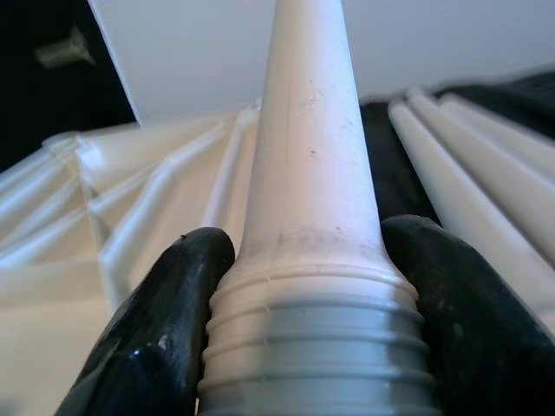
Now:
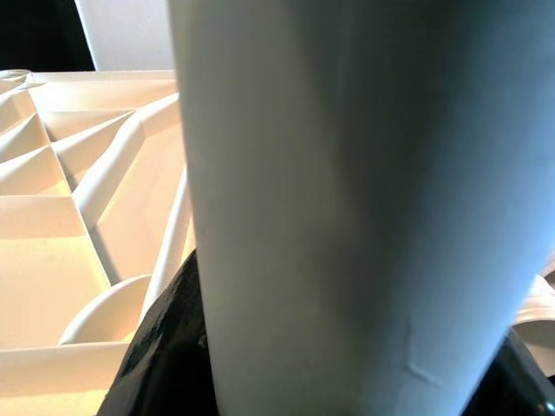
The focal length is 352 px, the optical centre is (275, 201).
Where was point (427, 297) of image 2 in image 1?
out of view
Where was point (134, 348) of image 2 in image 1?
on the gripper
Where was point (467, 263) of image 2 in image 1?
out of view
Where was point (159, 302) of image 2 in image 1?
on the gripper
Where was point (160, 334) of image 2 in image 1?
on the gripper
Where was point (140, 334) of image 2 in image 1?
on the gripper
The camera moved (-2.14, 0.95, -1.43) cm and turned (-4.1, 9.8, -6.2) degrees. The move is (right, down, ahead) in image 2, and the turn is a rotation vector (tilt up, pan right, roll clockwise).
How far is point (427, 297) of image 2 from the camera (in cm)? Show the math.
Same point in image 1: out of view, so can't triangulate
Depth ≈ 5.3 cm
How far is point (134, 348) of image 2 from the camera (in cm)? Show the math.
Same point in image 1: it moves with the camera, so can't triangulate
Depth ≈ 6.0 cm
